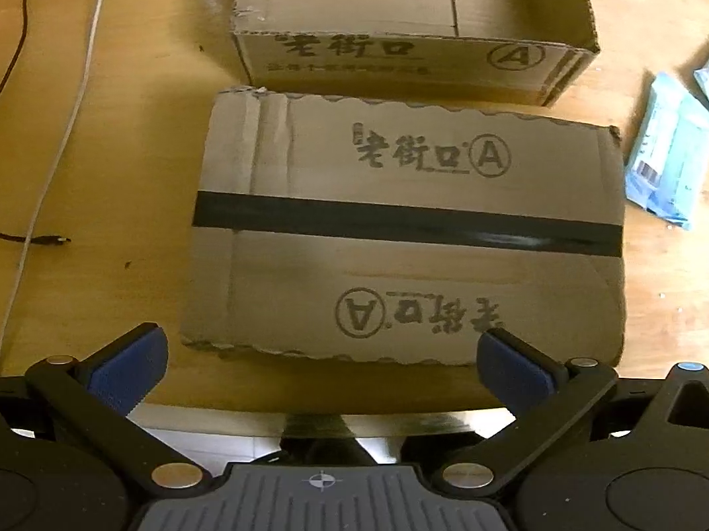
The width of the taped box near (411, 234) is 12.5 cm.
